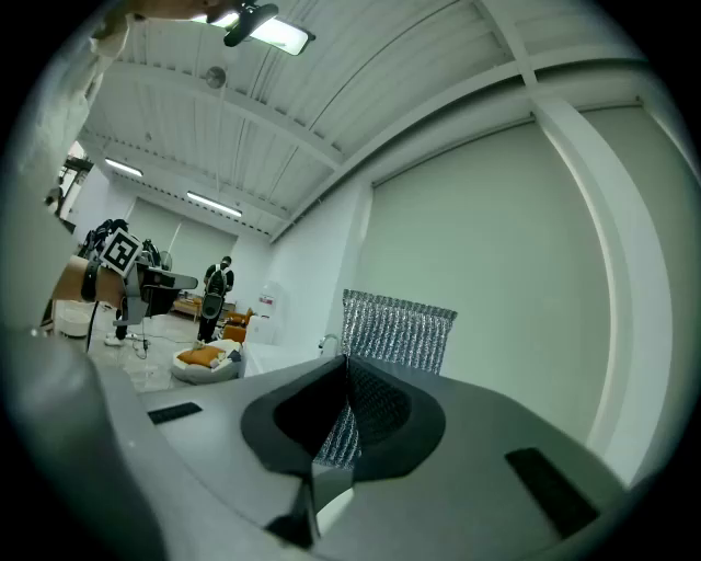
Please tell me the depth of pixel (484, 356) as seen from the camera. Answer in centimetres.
approximately 55.4 cm
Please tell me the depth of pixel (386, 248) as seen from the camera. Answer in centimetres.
approximately 125.5 cm
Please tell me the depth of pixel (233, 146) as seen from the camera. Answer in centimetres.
approximately 163.0 cm
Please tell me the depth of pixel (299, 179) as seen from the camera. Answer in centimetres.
approximately 220.4 cm
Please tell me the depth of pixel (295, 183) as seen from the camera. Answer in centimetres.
approximately 230.5 cm
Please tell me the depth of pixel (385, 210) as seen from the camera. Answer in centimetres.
approximately 141.6 cm
